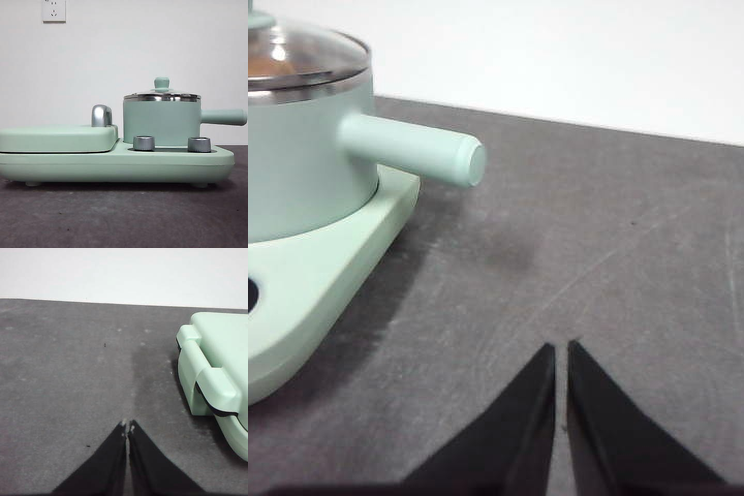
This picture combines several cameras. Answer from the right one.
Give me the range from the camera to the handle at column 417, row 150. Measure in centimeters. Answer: 26.8 cm
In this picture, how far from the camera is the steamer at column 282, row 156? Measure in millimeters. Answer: 256 mm
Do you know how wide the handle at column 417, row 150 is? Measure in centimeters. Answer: 2.7 cm
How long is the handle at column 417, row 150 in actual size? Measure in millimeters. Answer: 87 mm
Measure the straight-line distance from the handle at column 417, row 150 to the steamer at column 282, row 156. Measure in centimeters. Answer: 7.1 cm
